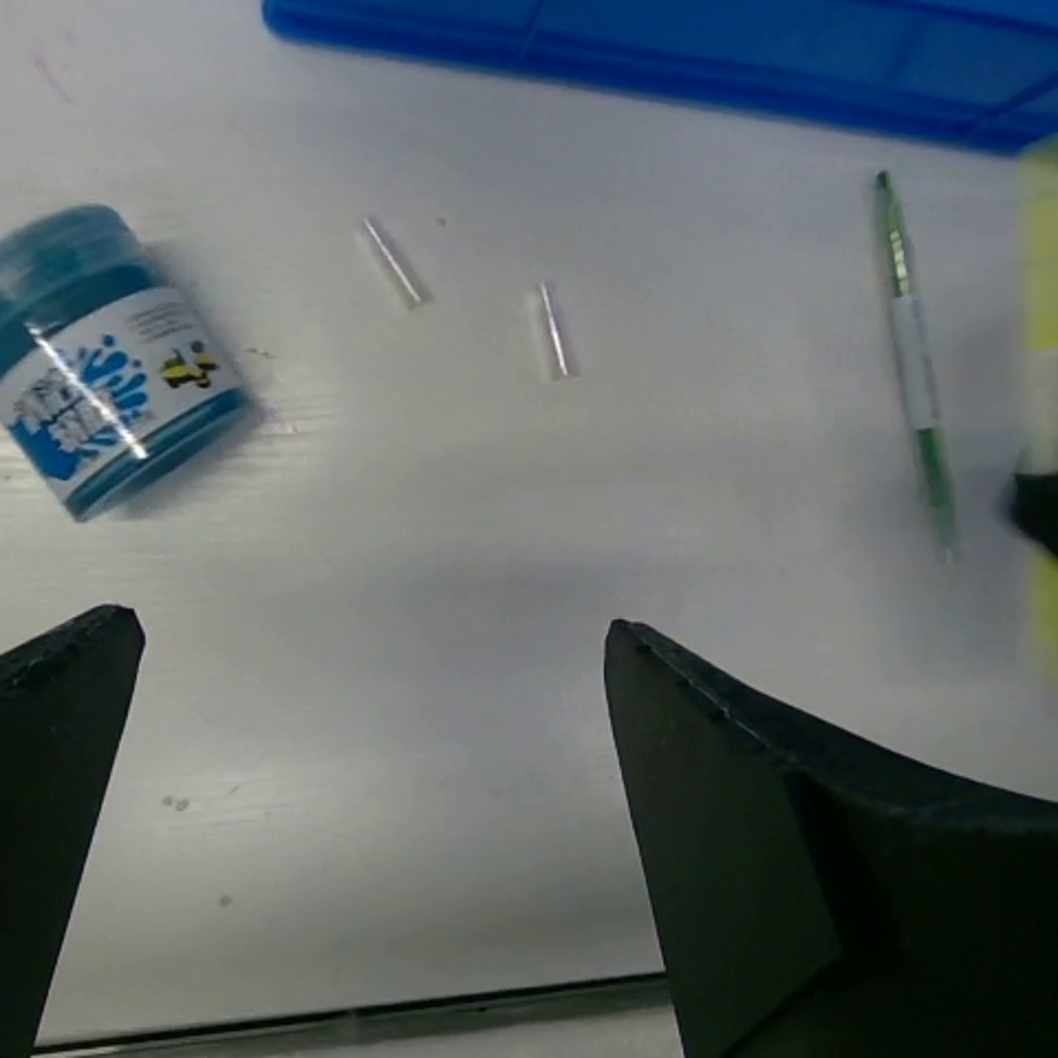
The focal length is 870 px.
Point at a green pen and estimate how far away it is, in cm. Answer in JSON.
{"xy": [909, 325], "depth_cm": 31.0}
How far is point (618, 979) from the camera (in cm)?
32.6
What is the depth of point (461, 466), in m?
0.304
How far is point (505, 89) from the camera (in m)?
0.295
